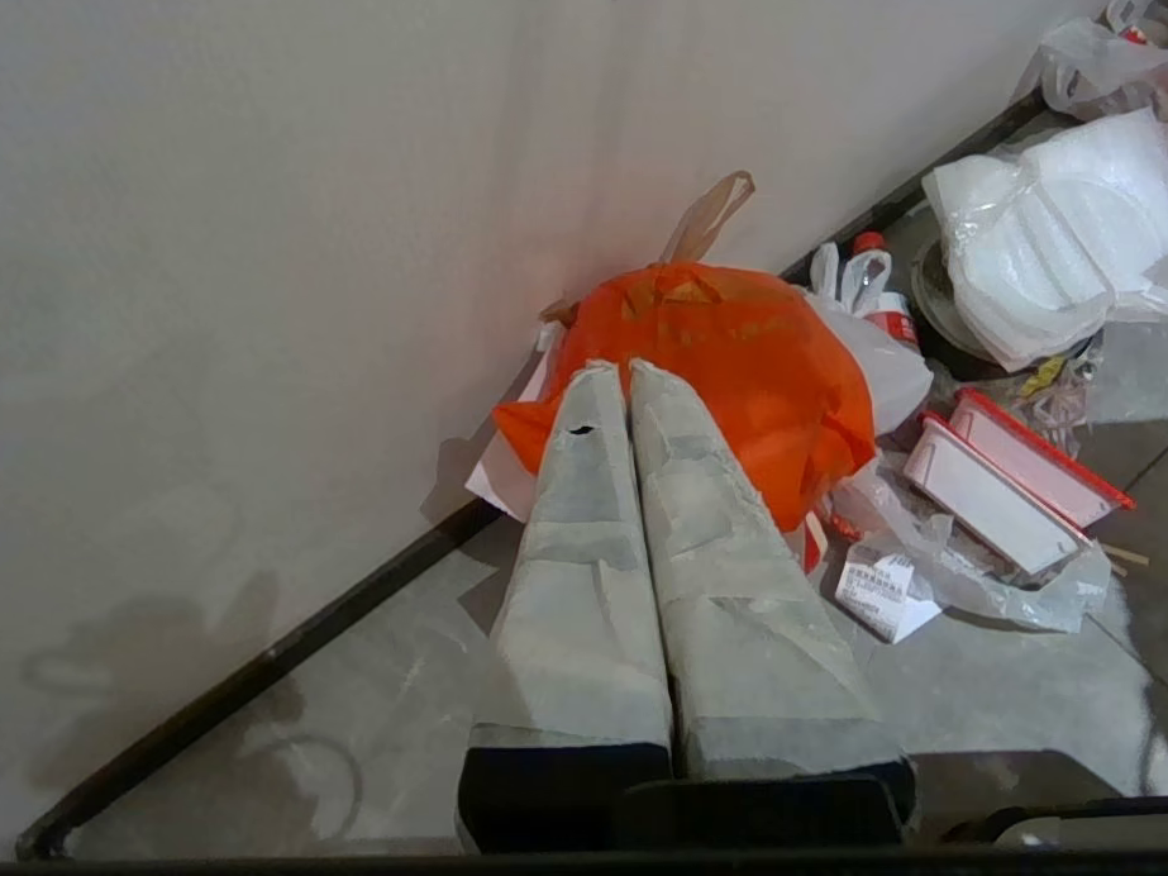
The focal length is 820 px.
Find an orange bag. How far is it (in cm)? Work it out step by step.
Location: (721, 323)
Opposite edges: (604, 282), (803, 513)
Apparent size = √((803 − 604)² + (513 − 282)²) = 305 px
Real size ≈ 20.1 cm
Distance = focal length × real size ÷ apparent size = 820 × 20.1 ÷ 305 = 54.0 cm
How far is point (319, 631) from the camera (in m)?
0.721
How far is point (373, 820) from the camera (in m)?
0.676
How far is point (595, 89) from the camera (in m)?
0.454
